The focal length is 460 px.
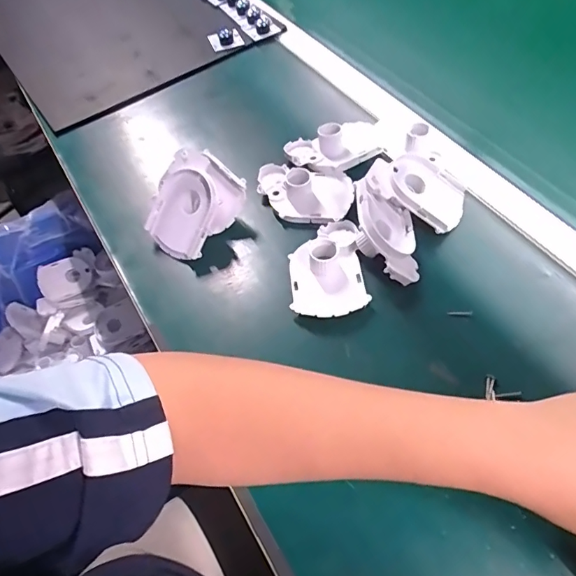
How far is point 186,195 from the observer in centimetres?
45.6

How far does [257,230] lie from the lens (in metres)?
0.482

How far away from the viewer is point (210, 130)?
551mm

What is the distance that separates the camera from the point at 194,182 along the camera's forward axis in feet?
1.489

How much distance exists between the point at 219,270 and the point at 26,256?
0.438 meters

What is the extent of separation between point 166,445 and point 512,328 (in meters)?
0.300

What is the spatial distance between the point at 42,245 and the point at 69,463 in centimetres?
61.4

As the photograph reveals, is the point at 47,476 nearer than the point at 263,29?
Yes

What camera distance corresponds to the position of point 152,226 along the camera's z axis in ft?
1.508

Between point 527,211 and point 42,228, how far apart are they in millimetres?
681

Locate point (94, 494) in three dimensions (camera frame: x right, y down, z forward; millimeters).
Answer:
(-93, 99, 221)

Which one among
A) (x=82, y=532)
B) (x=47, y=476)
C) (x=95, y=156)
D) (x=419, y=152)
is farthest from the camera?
(x=95, y=156)

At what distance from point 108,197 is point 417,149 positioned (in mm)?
350

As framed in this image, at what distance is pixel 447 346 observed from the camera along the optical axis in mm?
391

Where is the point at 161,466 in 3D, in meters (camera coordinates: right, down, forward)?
(-0.066, 0.093, 0.239)

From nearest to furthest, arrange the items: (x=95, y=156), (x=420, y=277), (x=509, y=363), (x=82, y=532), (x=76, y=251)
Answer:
1. (x=82, y=532)
2. (x=509, y=363)
3. (x=420, y=277)
4. (x=95, y=156)
5. (x=76, y=251)

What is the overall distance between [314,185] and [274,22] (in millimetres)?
318

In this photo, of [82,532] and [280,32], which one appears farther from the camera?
[280,32]

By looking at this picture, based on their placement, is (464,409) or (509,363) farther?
(509,363)

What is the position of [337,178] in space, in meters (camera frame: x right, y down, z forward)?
(0.052, -0.114, 0.480)

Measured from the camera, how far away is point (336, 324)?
399 millimetres

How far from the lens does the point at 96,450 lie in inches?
8.47

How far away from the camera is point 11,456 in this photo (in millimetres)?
200
